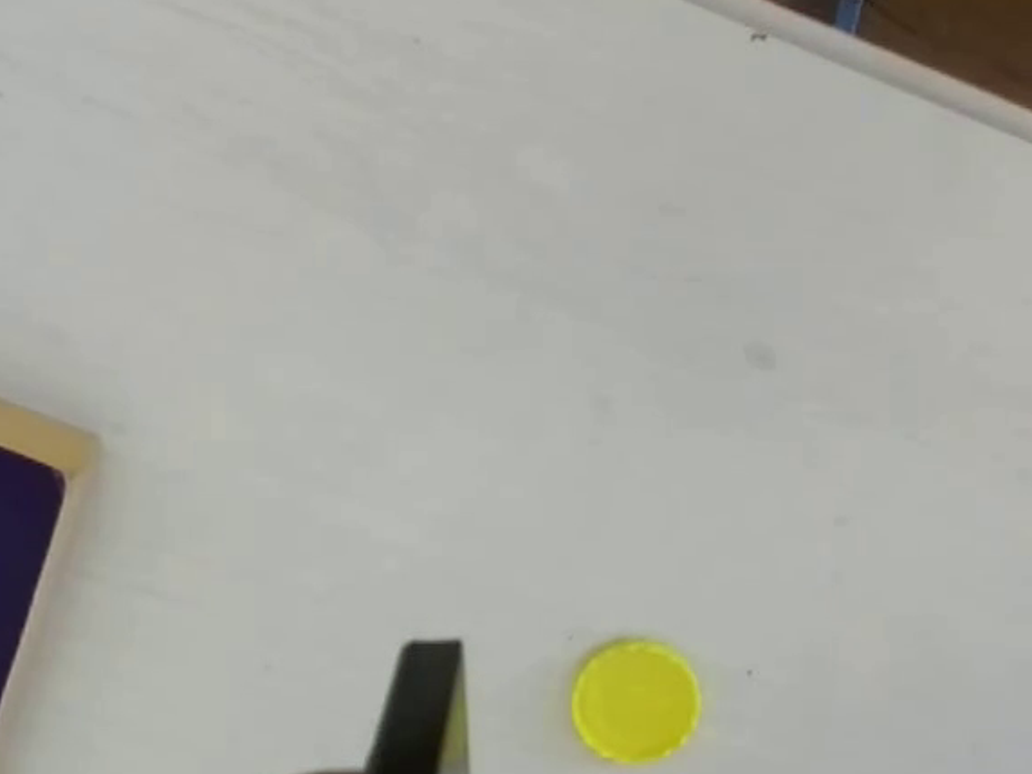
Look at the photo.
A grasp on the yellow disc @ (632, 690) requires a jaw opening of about 0.03 meters.
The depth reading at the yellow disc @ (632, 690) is 0.32 meters.
